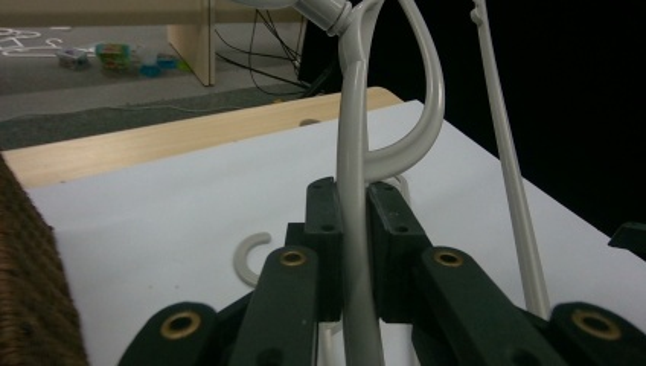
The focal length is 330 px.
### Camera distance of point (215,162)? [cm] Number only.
43.1

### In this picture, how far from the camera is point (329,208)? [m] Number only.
0.090

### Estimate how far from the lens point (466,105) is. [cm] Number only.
103.1

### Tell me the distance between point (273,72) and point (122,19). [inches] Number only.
33.0

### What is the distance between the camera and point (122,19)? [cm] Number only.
140.0

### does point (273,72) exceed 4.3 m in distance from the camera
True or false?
false

